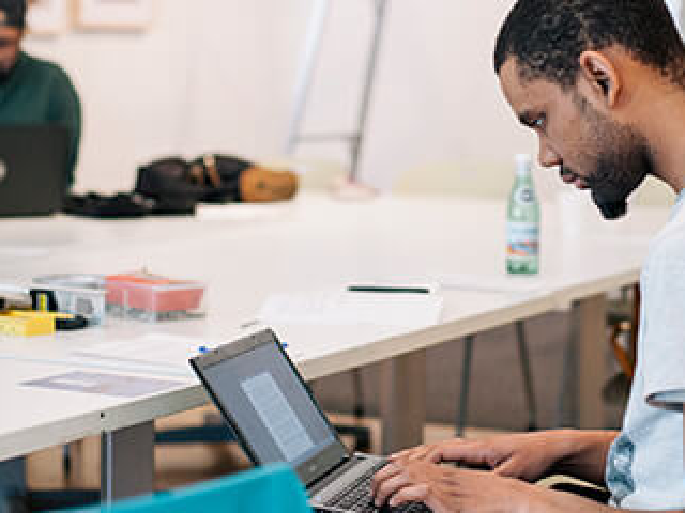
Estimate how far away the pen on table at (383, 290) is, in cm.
253.2
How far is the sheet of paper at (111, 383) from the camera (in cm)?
182.9
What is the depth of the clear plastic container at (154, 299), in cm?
234.0
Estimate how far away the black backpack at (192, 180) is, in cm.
404.3
